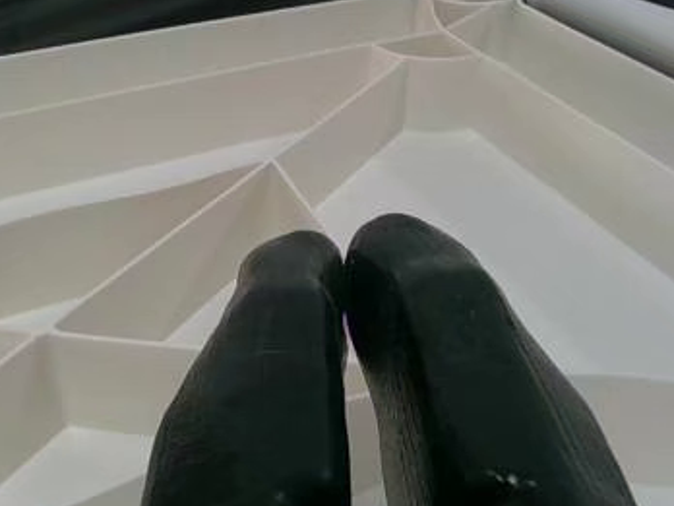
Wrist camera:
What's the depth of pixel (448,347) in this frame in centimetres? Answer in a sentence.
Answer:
From the viewpoint of this photo, pixel (448,347) is 6.9 centimetres away.
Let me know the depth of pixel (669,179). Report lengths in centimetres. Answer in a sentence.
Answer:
The distance from the camera to pixel (669,179) is 21.1 centimetres.
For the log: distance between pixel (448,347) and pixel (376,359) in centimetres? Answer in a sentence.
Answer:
The 3D distance between pixel (448,347) and pixel (376,359) comes to 1.5 centimetres.
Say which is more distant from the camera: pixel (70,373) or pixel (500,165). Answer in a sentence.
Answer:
Of pixel (70,373) and pixel (500,165), the more distant from the viewpoint is pixel (500,165).
